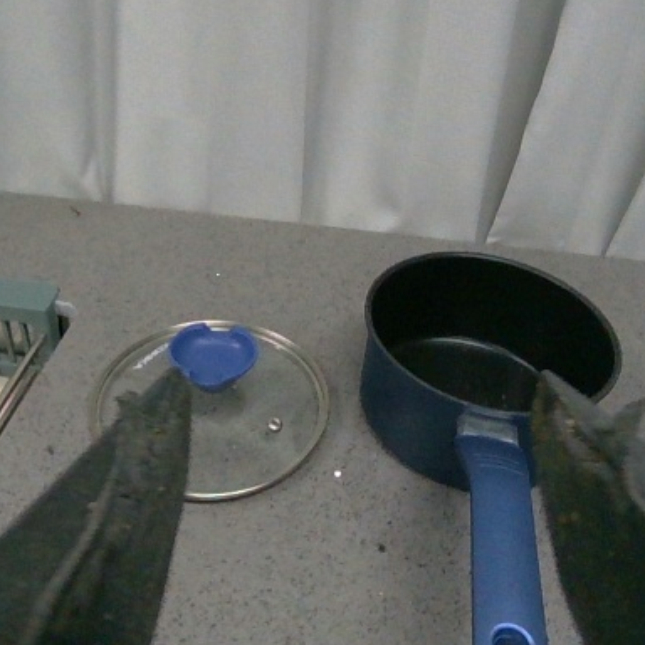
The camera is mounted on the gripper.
Query: The gripper needs to line up with the lid @ (261, 400); what side-to-side move does that take?
(A) right: 3.2 centimeters (B) left: 3.2 centimeters
Result: B
Query: Give me the range from the camera to the lid @ (261, 400).
(A) 78.6 centimeters (B) 50.0 centimeters
Result: B
Query: Looking at the wrist camera feed, what's the up/down separation between the lid @ (261, 400) and the gripper's pointing line?
(A) up: 26.8 centimeters (B) down: 26.8 centimeters
Result: B
